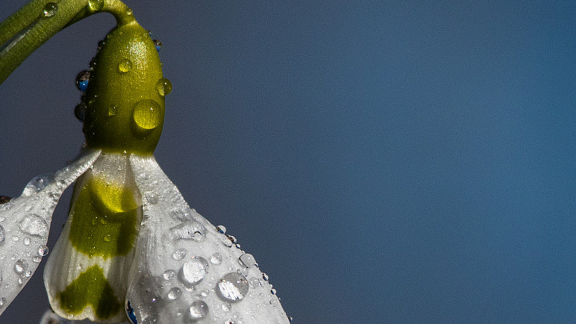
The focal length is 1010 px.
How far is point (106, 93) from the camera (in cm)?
6.9
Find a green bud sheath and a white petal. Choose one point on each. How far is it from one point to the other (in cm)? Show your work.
Green bud sheath: pixel (124, 86), depth ≈ 6.9 cm
White petal: pixel (212, 311), depth ≈ 6.2 cm
Gap in the image plane ≈ 1.6 cm
Depth gap = 6.9 - 6.2 = 0.7 cm
Total distance = √(gap in the image plane² + depth gap²) = √(1.6² + 0.7²) = 1.7 cm
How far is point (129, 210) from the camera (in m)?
0.069
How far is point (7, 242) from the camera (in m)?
0.064
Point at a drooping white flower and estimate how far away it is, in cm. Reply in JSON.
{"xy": [102, 273], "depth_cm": 6.9}
